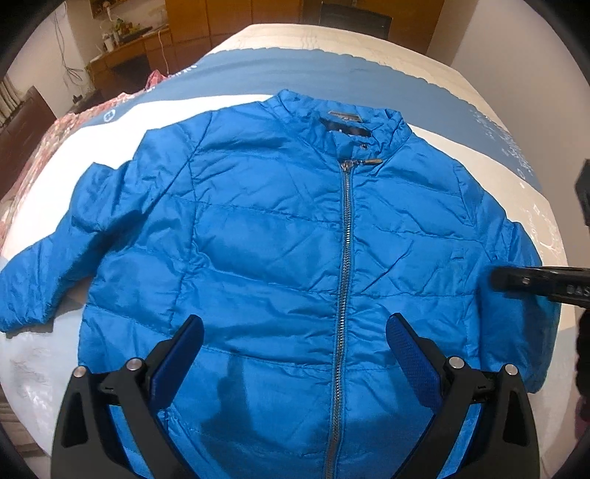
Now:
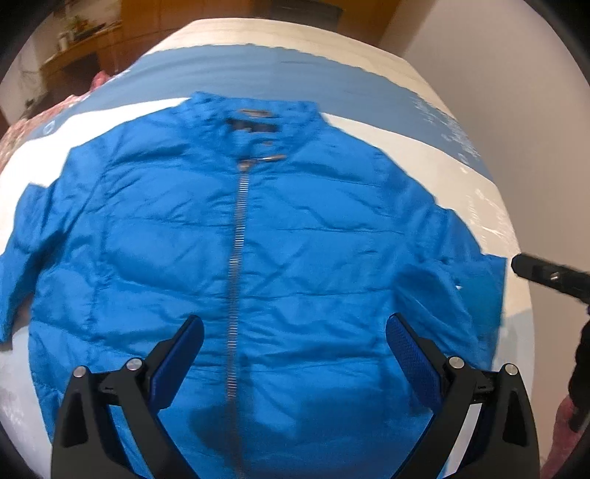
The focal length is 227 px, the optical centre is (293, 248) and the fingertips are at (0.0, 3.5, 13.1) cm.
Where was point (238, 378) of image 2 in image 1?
[346, 377]
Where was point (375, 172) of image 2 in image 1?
[458, 183]
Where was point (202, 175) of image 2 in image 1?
[305, 170]
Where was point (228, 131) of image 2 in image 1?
[325, 130]
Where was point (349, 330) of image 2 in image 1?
[445, 330]
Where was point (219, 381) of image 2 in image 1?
[327, 380]
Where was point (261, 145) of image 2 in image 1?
[358, 147]
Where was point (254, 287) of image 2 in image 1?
[365, 284]
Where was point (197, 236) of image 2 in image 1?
[306, 230]
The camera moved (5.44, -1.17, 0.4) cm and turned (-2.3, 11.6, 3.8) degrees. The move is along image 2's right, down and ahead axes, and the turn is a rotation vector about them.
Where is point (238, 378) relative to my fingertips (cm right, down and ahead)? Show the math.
In image 1: (346, 377)
Lens distortion: too large to triangulate
Depth by eye ≈ 14.1 cm
Right of the camera ≈ -4.0 cm
Down from the camera ≈ 9.4 cm
From the fingertips = (right, down, depth) − fingertips = (-4.0, 9.4, 14.1) − (0.0, 3.5, 13.1) = (-4.0, 5.9, 1.0) cm
Between the fingers? no
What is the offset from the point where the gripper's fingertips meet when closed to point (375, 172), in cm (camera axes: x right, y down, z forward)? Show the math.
In image 1: (458, 183)
Lens distortion: too large to triangulate
Depth by eye ≈ 25.6 cm
Right of the camera ≈ 10.0 cm
Down from the camera ≈ -9.5 cm
From the fingertips = (right, down, depth) − fingertips = (10.0, -9.5, 25.6) − (0.0, 3.5, 13.1) = (10.0, -13.0, 12.5) cm
Between the fingers? no
